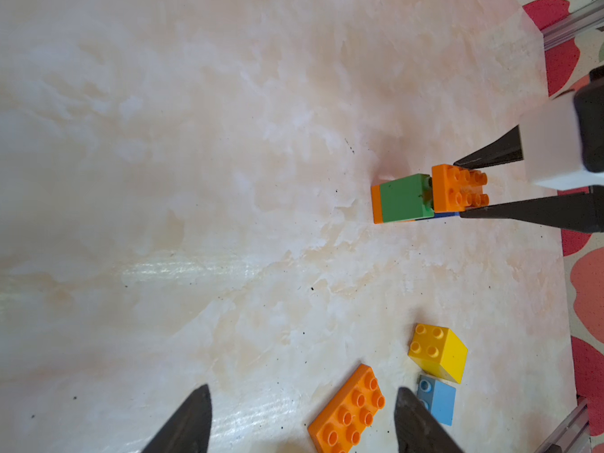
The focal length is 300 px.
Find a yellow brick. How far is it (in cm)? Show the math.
Location: (438, 352)
Opposite edges: (410, 344), (465, 359)
Size in the image = √((465 - 410)² + (359 - 344)²) = 57 px
Physical size ≈ 5.0 cm
Distance from the camera = focal length · physical size / size in the image = 300 · 5.0 / 57 = 26.3 cm
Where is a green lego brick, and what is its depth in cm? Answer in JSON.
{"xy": [405, 193], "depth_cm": 23.6}
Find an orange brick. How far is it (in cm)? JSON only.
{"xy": [346, 417], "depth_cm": 21.2}
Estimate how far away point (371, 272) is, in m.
0.26
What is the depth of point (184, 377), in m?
0.16
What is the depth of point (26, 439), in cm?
12.4
